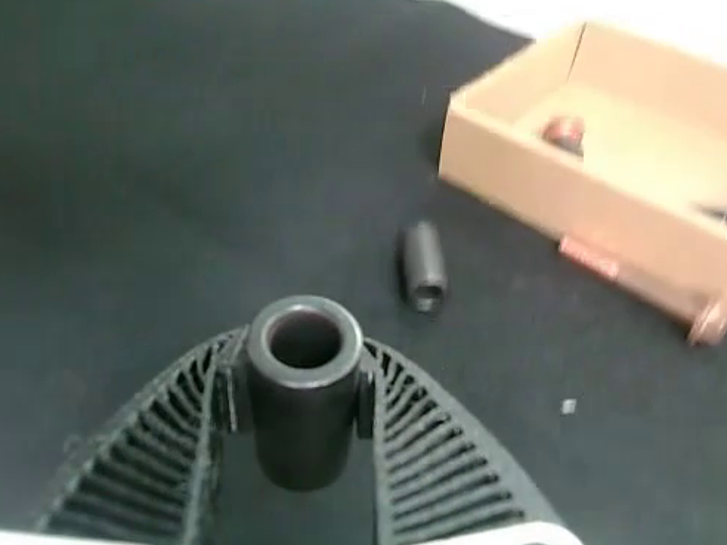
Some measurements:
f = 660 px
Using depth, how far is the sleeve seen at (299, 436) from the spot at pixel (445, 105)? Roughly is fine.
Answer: 313 millimetres
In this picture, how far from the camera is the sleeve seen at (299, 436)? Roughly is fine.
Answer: 120 millimetres
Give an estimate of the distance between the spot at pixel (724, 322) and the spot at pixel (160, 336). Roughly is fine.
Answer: 218 millimetres
